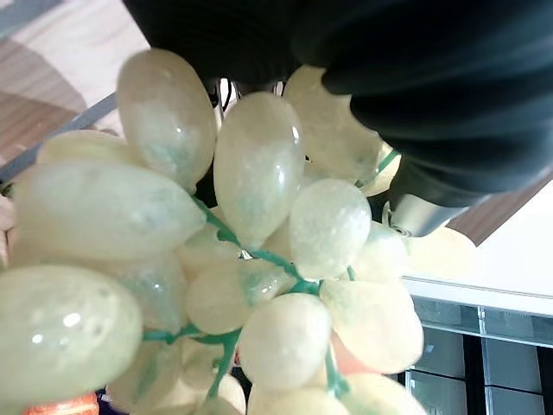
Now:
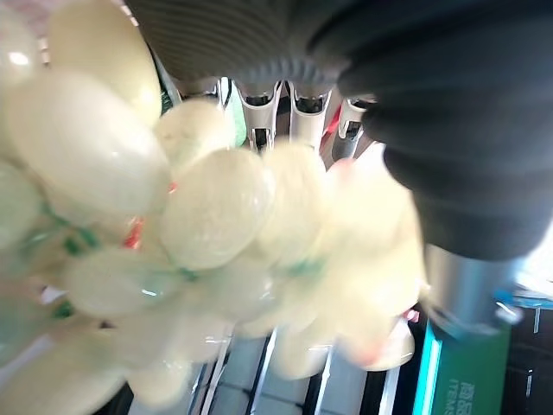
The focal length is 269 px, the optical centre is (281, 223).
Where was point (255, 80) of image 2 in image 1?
moved
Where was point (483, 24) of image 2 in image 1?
on the gripper
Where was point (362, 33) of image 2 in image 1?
on the gripper
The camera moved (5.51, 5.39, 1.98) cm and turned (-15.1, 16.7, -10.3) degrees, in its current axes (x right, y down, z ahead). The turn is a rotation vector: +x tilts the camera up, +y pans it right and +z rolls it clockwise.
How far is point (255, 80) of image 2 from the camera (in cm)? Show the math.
In image 1: it moved, so can't triangulate
Estimated depth ≈ 7.4 cm
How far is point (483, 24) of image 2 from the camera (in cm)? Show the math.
In image 1: it moves with the camera, so can't triangulate
Estimated depth ≈ 3.5 cm
